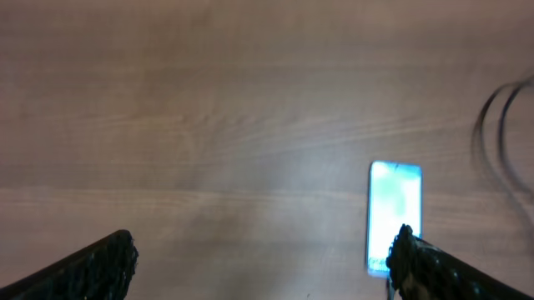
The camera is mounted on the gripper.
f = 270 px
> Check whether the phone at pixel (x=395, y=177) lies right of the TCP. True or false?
True
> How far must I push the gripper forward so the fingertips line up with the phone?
About 275 mm along the axis.
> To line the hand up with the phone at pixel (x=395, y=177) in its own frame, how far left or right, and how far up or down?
It's 192 mm to the right and 143 mm down in the gripper's frame.
